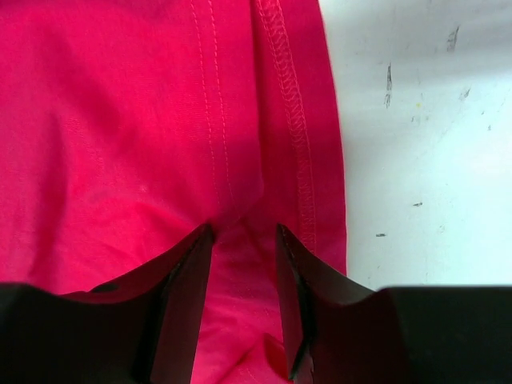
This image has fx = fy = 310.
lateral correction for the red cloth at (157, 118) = left
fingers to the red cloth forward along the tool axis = 3.0 centimeters
